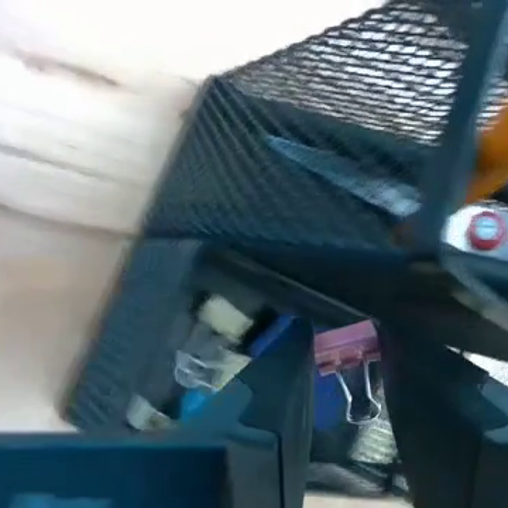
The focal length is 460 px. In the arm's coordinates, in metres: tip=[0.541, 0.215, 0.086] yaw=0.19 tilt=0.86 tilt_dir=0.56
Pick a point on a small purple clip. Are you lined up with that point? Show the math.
Small purple clip: at (343, 346)
Where the gripper would land if it went straight down: (348, 338)
Offset right in the image ≈ -0.004 m
Offset up in the image ≈ 0.000 m
Image right, in the arm's axes = (cos(yaw), sin(yaw)) = (cos(0.19), sin(0.19)) = (0.982, 0.189)
Image up, in the arm's axes = (-sin(yaw), cos(yaw)) = (-0.189, 0.982)
Move = offset right · image right + offset up · image up = -0.004 · (0.982, 0.189) + 0.000 · (-0.189, 0.982) = (-0.004, -0.001) m
Goal = tip + move = (0.541, 0.215) + (-0.004, -0.001) = (0.537, 0.214) m
Length of the move = √((-0.004)² + (-0.001)²) = 0.004 m
Lined up (within 0.02 m)? 0.004 < 0.02, so yes
